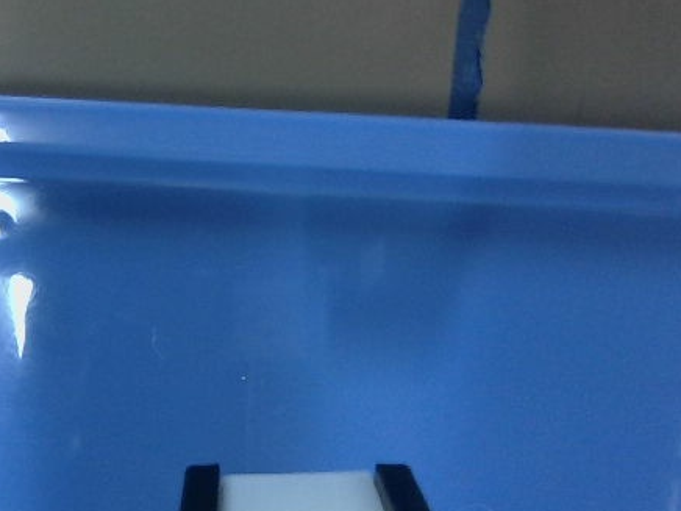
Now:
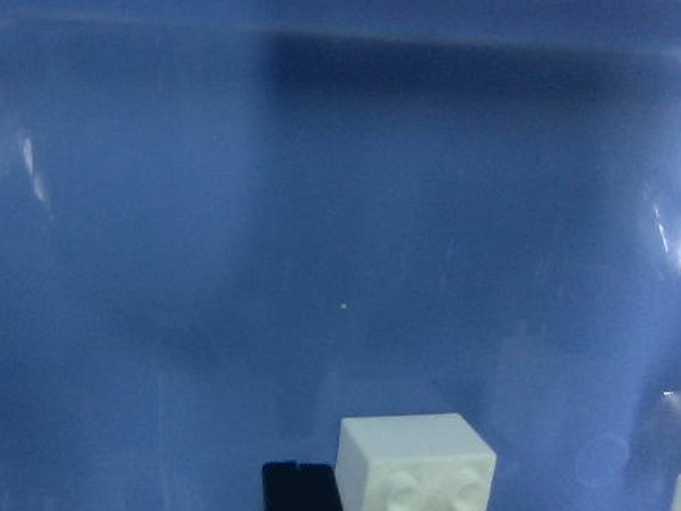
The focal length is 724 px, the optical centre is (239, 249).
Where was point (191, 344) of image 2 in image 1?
[134, 397]
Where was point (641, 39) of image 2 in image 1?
[464, 193]
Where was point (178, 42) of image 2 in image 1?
[124, 192]
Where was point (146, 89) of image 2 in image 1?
[103, 222]
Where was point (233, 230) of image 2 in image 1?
[163, 317]
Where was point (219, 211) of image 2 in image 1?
[153, 304]
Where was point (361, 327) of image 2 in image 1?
[261, 394]
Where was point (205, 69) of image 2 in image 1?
[142, 209]
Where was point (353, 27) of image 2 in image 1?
[242, 183]
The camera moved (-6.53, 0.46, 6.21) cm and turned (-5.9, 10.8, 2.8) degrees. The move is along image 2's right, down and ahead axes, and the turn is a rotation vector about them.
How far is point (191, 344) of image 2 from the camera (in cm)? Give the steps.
Match in image 1: (134, 397)
Lens distortion: small
Corrected for the turn = (134, 397) rotated by (5.9, -10.8, -2.8) degrees = (-2, 334)
Parallax in x = -2 - 191 = -193 px
Pixels from centre = -2 - 239 = -241 px
Depth = (focal length * move right - pixels from centre * move ahead) / parallax = (724 * (-6.53) - (-241) * 6.21) / (-193) = (-4727.72 - (-1496.61)) / (-193) = -3231.11 / (-193) = 16.7 cm
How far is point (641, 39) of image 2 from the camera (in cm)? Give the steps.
Match in image 1: (464, 193)
Lens distortion: small
Corrected for the turn = (464, 193) rotated by (5.9, -10.8, -2.8) degrees = (318, 113)
Parallax in x = 318 - 641 = -323 px
Pixels from centre = 318 - 239 = 79 px
Depth = (focal length * move right - pixels from centre * move ahead) / parallax = (724 * (-6.53) - 79 * 6.21) / (-323) = (-4727.72 - 490.59) / (-323) = -5218.31 / (-323) = 16.2 cm
